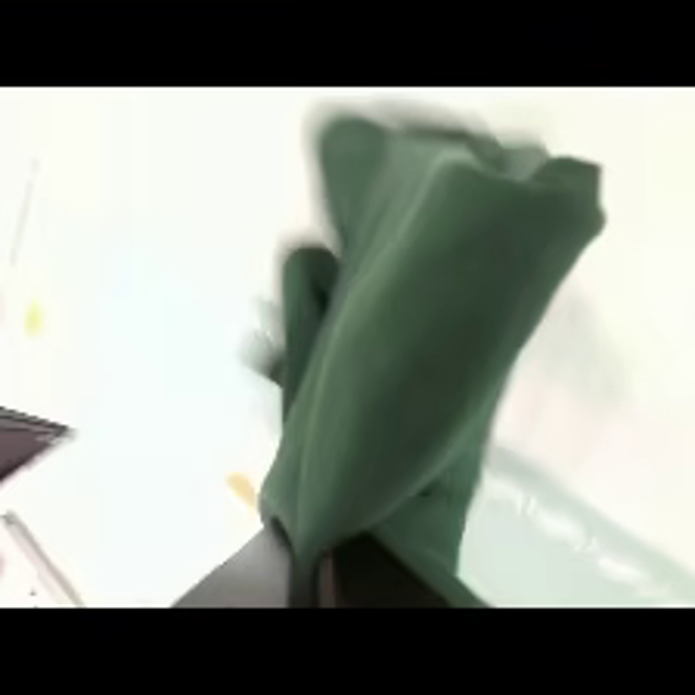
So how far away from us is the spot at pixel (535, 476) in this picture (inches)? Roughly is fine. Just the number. 14
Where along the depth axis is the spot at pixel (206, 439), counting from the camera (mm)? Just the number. 532
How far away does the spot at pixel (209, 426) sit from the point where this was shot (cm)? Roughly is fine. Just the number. 53
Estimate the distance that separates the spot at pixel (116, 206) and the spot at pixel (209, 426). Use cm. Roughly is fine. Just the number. 22
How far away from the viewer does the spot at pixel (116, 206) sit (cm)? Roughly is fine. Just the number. 61
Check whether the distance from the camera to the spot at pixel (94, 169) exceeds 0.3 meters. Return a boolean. True
